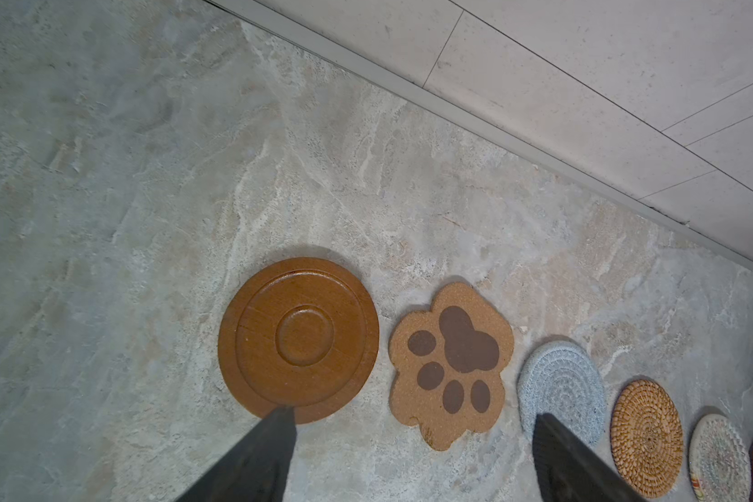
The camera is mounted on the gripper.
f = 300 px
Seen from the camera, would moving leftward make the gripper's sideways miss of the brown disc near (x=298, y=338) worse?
no
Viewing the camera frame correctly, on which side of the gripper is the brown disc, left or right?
left
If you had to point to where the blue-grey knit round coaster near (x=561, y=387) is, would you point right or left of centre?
right
